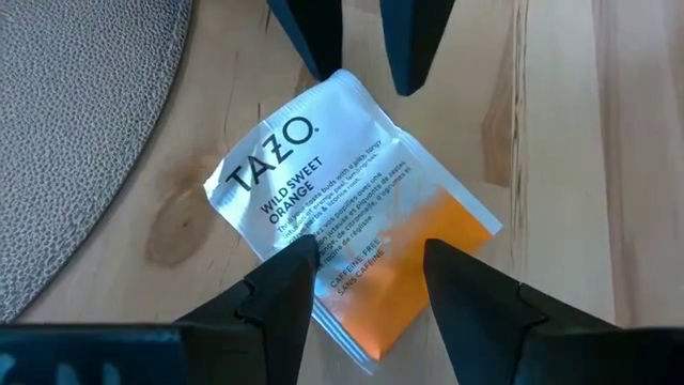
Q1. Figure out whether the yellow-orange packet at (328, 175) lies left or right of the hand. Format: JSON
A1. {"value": "left"}

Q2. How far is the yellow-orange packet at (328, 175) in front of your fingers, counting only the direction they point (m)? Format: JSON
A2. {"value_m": 0.012}

